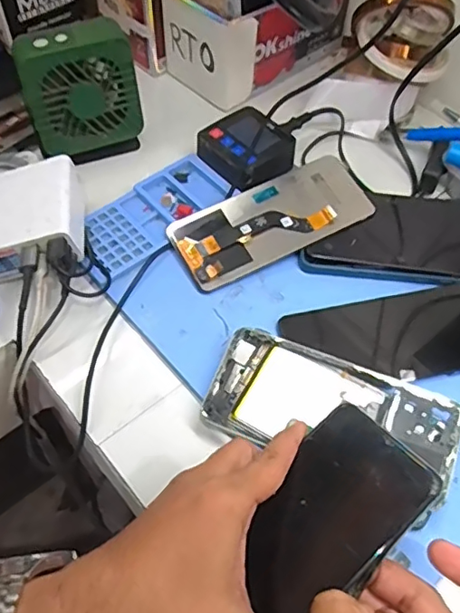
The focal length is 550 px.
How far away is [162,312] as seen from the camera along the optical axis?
429mm

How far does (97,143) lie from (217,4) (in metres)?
0.165

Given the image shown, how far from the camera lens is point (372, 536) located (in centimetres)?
29.1

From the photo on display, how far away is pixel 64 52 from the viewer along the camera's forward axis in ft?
1.475

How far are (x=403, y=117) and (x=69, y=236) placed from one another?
0.364 m

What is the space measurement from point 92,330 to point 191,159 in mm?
191

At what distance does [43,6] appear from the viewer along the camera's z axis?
0.583 metres

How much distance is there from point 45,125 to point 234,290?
221 millimetres

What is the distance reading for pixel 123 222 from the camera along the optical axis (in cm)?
47.4

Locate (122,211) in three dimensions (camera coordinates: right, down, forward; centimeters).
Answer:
(-9.3, -8.2, 48.1)

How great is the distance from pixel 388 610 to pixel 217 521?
11.5 cm

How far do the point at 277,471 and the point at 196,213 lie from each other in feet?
0.822

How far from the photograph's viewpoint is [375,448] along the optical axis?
31.4 centimetres

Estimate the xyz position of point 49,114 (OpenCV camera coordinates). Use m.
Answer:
(-0.155, -0.164, 0.476)

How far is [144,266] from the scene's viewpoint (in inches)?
17.74

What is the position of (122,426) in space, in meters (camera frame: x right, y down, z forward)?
(-0.076, 0.085, 0.385)

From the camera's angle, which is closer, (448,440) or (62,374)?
(448,440)

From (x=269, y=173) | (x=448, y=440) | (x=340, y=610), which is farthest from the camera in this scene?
(x=269, y=173)

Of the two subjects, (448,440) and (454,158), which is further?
(454,158)

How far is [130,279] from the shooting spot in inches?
17.51

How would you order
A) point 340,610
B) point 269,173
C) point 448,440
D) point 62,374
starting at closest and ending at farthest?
point 340,610, point 448,440, point 62,374, point 269,173

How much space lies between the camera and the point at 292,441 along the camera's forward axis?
0.323m

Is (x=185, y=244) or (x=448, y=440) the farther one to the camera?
(x=185, y=244)
